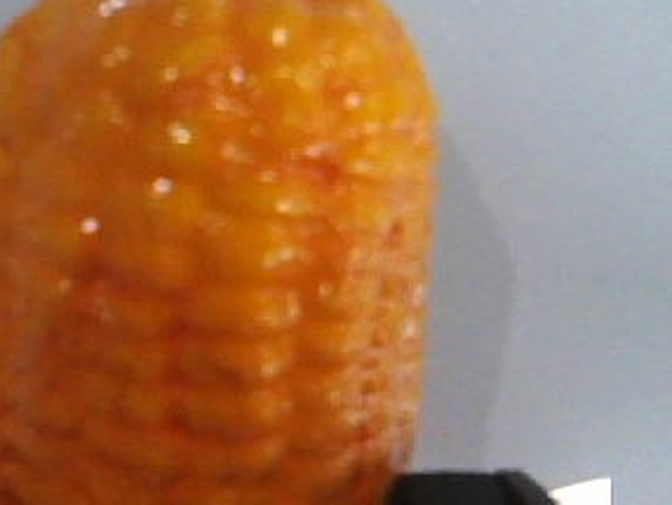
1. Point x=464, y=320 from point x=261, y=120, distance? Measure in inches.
approximately 2.3 inches
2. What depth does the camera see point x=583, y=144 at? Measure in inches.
approximately 5.7 inches
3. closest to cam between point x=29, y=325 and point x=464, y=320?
point x=29, y=325
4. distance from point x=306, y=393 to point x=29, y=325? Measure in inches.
approximately 1.0 inches
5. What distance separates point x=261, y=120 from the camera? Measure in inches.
approximately 3.7 inches
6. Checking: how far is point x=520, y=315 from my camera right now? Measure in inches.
approximately 5.8 inches
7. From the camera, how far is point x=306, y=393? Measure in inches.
approximately 3.9 inches
